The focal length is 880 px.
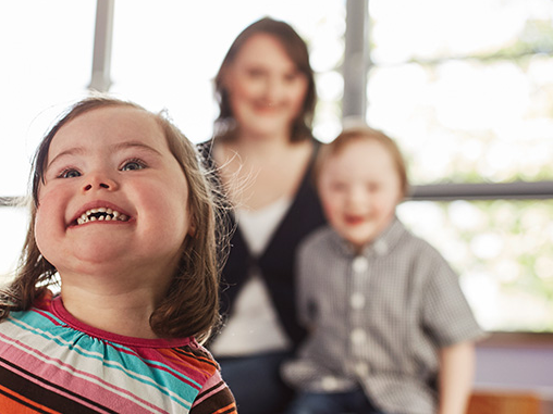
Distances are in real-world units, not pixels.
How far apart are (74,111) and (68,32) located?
2105 mm

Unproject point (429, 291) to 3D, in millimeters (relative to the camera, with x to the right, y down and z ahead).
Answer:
(206, 115, 1211)

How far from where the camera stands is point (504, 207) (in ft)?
9.61

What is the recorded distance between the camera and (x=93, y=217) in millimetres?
518

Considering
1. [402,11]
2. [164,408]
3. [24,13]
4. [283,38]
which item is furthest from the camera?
[402,11]

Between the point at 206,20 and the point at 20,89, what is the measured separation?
1.72 meters

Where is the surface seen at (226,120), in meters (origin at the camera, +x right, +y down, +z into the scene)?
(-0.07, -0.12, 1.23)

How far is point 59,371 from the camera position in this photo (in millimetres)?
530

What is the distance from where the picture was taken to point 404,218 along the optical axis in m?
3.01

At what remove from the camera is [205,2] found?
2.91 meters

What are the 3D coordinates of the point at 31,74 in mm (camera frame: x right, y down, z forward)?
(-598, -324, 2096)

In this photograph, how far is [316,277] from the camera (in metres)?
1.26

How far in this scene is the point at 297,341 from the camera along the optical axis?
131 cm

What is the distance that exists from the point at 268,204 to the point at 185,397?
769mm

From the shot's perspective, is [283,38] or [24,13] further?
[24,13]

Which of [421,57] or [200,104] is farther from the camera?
[421,57]

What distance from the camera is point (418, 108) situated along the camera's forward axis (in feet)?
10.0

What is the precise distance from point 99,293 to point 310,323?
76cm

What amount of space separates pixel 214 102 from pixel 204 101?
3 centimetres

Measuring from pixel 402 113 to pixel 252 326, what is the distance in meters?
1.92

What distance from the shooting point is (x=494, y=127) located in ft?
9.75

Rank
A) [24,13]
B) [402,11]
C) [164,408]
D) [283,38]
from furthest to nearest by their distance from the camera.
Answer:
[402,11]
[24,13]
[283,38]
[164,408]

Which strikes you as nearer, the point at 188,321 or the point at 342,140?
the point at 188,321
